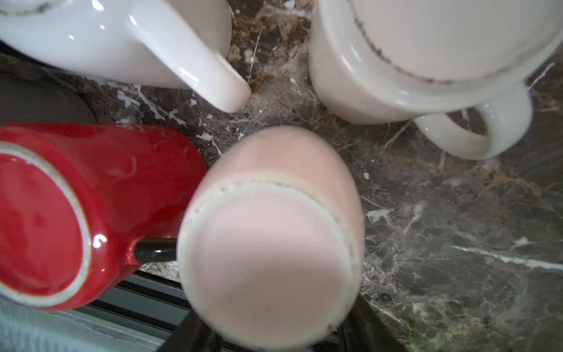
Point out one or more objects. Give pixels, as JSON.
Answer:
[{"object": "inverted pink mug", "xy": [271, 243]}]

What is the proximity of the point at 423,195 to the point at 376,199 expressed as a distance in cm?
3.4

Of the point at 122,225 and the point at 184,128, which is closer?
the point at 122,225

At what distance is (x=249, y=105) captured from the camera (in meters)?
0.148

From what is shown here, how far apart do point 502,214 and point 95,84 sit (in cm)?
32.4

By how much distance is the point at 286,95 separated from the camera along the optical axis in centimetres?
14.4

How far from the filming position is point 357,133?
5.65 inches

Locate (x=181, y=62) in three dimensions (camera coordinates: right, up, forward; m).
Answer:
(-0.036, 0.038, 0.072)

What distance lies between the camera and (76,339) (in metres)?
0.200

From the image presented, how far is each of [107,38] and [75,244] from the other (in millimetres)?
77

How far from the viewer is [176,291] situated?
18.2 cm

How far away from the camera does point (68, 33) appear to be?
66 mm

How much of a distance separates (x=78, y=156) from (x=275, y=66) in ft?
0.392

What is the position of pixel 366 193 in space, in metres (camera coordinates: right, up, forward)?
(0.065, -0.014, 0.150)

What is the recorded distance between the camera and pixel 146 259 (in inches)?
3.64

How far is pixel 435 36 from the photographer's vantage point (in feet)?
0.187

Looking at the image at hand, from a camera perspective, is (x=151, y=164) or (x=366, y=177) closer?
(x=151, y=164)

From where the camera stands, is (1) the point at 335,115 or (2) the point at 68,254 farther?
(1) the point at 335,115
